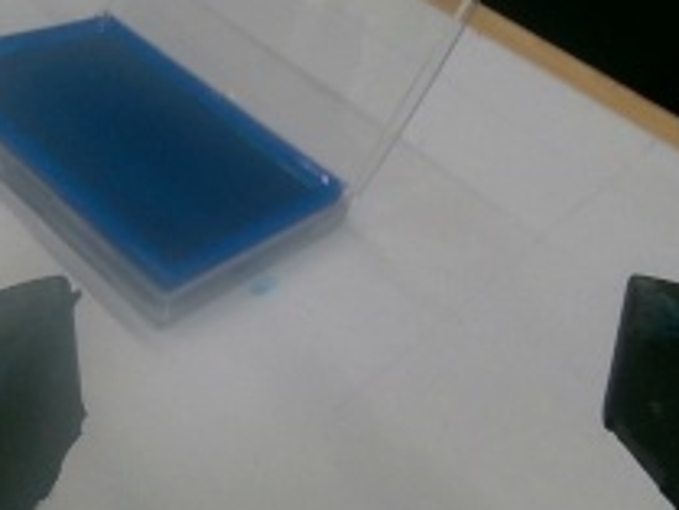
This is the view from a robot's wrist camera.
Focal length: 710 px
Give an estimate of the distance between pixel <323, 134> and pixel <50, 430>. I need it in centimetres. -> 20.2 centimetres.
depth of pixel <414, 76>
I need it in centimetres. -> 24.5 centimetres.
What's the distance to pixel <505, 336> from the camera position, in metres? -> 0.240 metres.
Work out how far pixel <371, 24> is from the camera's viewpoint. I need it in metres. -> 0.251 metres.
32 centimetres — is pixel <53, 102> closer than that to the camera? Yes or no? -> Yes.
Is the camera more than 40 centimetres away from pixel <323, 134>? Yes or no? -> No.
